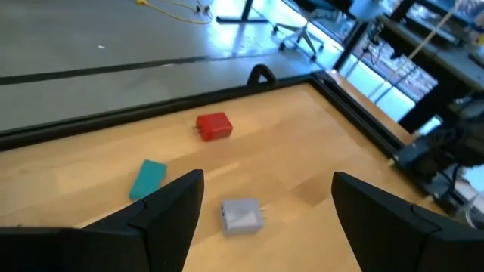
**Question:** Could you work out how far sideways the hand has to go to line up with the red block near column 214, row 125 in cm?
**Answer:** Left 6.7cm.

**Question:** For the next grasp on the teal block near column 152, row 174, shift left or shift right?
**Answer:** Left.

**Question:** how far do the fingers have to go forward to get to the teal block near column 152, row 174
Report lengths in cm.
**Answer:** 22.8cm.

**Question:** How far in front of the end effector tip, along its axis, is the red block near column 214, row 125 in cm?
**Answer:** 33.9cm.

